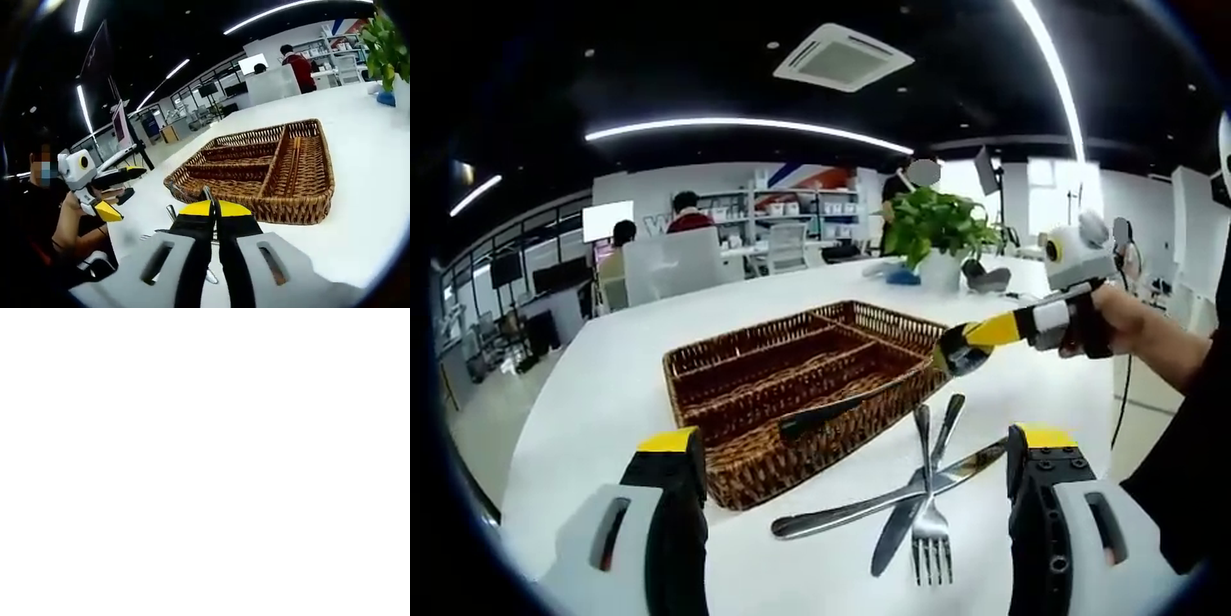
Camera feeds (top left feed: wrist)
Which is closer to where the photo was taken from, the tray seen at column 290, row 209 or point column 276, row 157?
the tray seen at column 290, row 209
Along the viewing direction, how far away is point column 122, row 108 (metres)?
Approximately 0.573 metres.
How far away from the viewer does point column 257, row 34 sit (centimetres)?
Its depth is about 326.5 centimetres.
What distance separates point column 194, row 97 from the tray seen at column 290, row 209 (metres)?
Looks like 5.730 metres.
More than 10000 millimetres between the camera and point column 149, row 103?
No.
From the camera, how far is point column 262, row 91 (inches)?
Looks like 40.0 inches.
